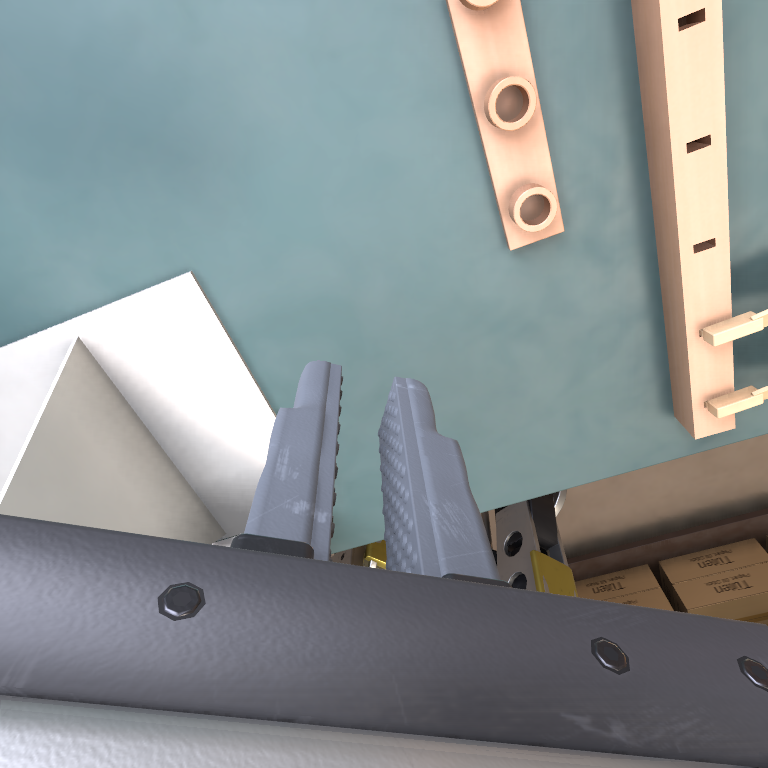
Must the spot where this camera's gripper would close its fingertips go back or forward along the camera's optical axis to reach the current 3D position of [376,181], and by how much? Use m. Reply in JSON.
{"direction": "forward", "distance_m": 0.115}

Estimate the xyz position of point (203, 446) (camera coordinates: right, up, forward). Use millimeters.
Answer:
(-122, -42, 348)

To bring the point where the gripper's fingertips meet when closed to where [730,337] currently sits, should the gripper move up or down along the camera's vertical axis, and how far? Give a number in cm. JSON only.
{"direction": "up", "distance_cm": 2.9}

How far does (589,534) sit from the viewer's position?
1.52 meters

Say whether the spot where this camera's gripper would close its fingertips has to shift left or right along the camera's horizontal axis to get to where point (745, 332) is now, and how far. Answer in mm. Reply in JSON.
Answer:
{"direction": "right", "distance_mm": 199}

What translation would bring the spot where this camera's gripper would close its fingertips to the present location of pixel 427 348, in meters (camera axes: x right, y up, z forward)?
(0.034, 0.026, 0.164)

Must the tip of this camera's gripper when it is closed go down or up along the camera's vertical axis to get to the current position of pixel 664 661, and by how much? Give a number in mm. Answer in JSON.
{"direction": "down", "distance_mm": 30}

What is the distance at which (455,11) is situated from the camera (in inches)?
8.93

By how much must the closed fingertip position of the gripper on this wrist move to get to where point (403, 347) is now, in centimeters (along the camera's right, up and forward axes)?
(1.9, 2.7, 16.3)

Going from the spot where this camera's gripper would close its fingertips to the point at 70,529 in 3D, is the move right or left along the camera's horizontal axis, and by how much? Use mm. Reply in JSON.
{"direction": "left", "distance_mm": 29}

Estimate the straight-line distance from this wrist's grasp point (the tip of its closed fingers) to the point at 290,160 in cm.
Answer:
16.6

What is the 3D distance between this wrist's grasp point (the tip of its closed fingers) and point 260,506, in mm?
68

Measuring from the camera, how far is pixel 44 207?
272mm

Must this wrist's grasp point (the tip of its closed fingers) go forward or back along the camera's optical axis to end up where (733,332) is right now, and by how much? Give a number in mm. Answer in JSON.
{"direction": "forward", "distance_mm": 121}

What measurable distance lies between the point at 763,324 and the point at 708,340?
2.7 cm

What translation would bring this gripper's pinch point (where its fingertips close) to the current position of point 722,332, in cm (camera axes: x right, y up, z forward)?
(18.6, 3.2, 12.1)

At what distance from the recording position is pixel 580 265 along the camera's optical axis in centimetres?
29.1

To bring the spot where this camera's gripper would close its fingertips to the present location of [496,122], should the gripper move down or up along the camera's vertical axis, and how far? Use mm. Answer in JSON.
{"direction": "up", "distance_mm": 126}
